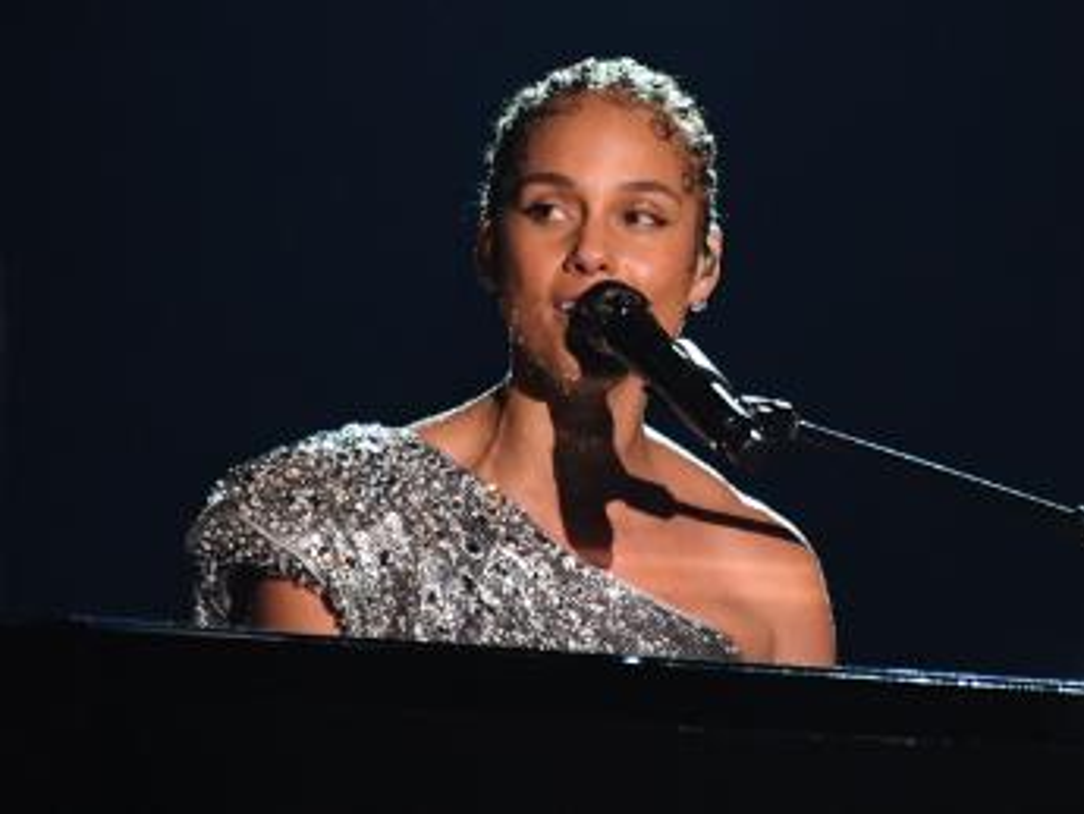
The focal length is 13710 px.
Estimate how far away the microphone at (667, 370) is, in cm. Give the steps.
Edge pixels: (580, 295), (737, 458)
Real size across the line of sight ≈ 13.2 cm
Size in the image = √((737 - 580)² + (458 - 295)²) = 226 px
Distance = focal length × real size / size in the image = 13710 × 13.2 / 226 = 800.8 cm
